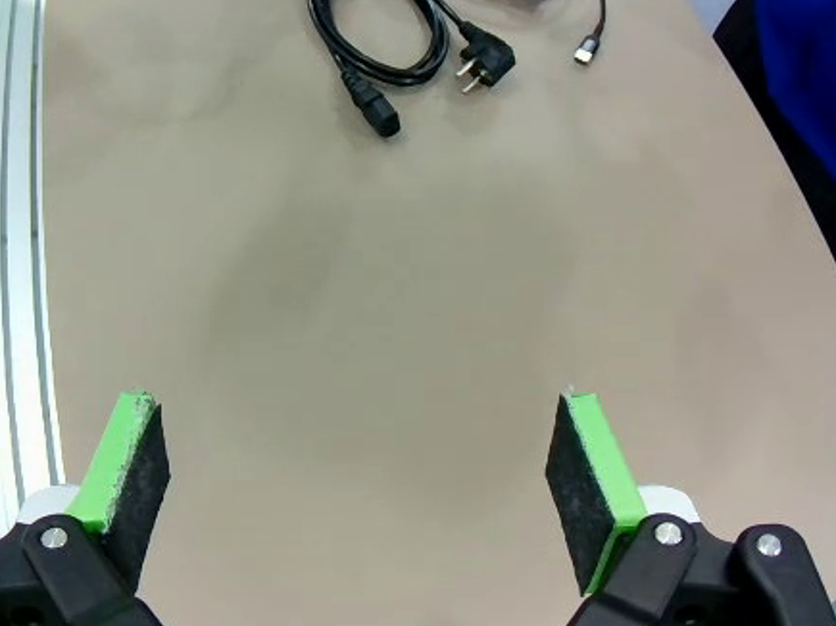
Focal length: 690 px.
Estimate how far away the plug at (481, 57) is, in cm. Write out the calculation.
Real size ≈ 4.1 cm
Opposite edges: (460, 57), (514, 59)
Size in the image = √((514 − 460)² + (59 − 57)²) = 54 px
Distance = focal length × real size / size in the image = 690 × 4.1 / 54 = 52.4 cm
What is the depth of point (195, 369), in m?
0.398
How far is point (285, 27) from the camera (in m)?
0.529
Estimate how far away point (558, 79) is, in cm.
53.1
